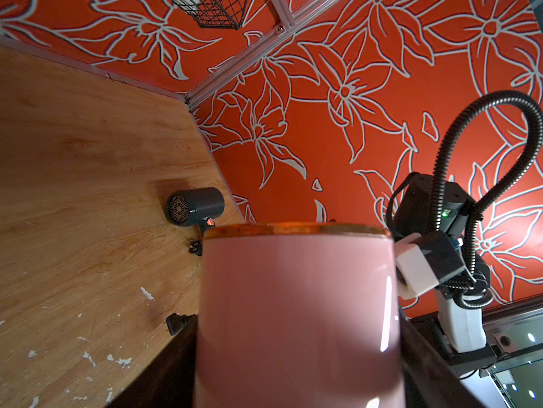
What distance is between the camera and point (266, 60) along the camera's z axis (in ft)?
2.355

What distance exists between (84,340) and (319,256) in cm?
39.1

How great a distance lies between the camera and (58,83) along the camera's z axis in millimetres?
434

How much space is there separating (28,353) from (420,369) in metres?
0.390

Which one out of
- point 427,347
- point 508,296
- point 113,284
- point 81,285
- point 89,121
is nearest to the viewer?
point 427,347

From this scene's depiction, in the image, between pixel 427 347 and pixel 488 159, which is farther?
pixel 488 159

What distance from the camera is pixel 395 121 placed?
63.0 centimetres

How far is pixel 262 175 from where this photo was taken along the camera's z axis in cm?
79.8

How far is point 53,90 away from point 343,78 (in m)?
0.648

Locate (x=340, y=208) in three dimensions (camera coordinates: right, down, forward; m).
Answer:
(0.230, 0.014, 0.732)

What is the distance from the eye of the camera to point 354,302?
6.1 centimetres

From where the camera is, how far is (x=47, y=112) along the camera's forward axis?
0.398 m

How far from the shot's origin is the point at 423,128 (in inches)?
24.02

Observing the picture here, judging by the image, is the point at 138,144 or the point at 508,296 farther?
the point at 508,296

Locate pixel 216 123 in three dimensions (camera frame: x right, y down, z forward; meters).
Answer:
(-0.187, -0.262, 0.816)

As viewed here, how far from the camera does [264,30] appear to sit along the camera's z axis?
2.148ft

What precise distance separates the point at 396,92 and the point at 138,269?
0.738m

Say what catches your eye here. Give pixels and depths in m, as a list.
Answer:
- dark hair dryer (195, 206): 0.499 m
